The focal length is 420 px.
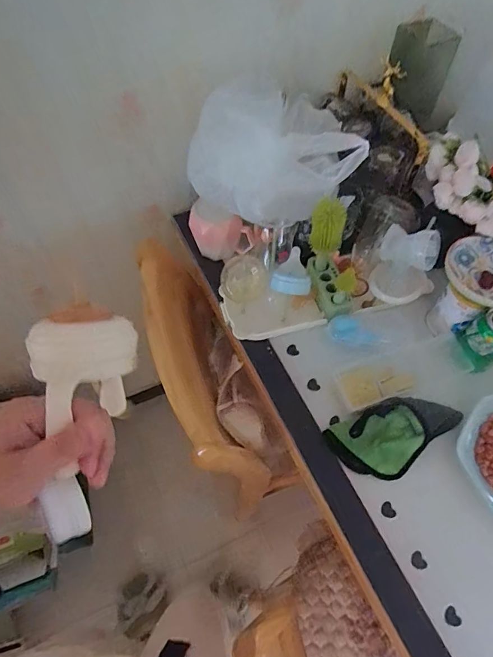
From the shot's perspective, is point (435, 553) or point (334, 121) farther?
point (334, 121)

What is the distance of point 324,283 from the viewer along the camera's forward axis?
723 millimetres

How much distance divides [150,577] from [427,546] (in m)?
0.85

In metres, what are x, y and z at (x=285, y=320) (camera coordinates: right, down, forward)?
(0.066, -0.012, 0.701)

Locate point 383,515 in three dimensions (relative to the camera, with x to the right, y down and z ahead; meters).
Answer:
(0.189, 0.259, 0.555)

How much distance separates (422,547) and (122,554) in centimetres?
96.5

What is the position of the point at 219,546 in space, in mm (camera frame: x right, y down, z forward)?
(-78, 640, 1191)

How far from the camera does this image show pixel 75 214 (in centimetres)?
79.7

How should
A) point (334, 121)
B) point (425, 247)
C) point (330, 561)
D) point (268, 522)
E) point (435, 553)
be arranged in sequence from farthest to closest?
point (268, 522) > point (330, 561) > point (334, 121) > point (425, 247) > point (435, 553)

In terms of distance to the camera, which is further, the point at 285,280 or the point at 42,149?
the point at 42,149

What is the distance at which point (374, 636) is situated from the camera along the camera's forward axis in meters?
0.72

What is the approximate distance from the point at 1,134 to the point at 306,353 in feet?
1.94

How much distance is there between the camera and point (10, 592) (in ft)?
2.72

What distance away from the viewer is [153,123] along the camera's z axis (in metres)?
0.69

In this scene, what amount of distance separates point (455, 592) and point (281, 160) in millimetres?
617

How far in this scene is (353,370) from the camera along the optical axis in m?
0.64

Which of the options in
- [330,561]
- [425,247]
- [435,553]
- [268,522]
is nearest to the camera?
[435,553]

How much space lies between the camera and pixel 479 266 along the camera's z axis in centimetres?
64.2

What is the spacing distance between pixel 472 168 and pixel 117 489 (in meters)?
1.27

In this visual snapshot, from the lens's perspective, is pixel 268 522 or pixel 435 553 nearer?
pixel 435 553

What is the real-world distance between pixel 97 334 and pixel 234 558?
110.0cm

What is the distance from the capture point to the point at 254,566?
1.14 metres

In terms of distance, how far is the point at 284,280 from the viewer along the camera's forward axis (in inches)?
23.61
